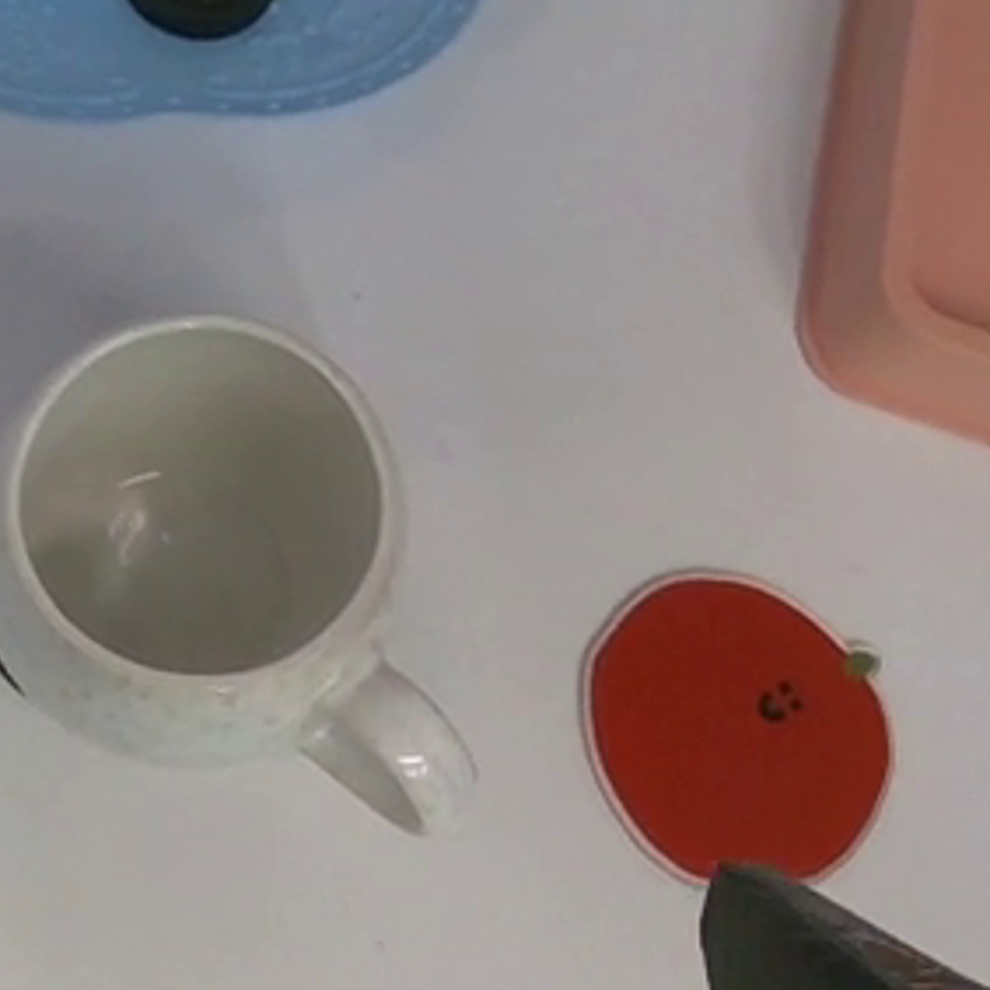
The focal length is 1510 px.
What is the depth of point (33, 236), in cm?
39.1
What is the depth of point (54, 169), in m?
0.394
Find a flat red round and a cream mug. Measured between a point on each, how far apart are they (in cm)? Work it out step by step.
Flat red round: pixel (736, 722), depth ~ 40.0 cm
Cream mug: pixel (187, 547), depth ~ 38.2 cm
Difference across the image ~ 15.2 cm
Depth difference = 40.0 - 38.2 = 1.8 cm
Total distance = sqrt(difference across the image**2 + depth difference**2) = sqrt(15.2**2 + 1.8**2) = 15.3 cm
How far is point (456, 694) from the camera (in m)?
0.392
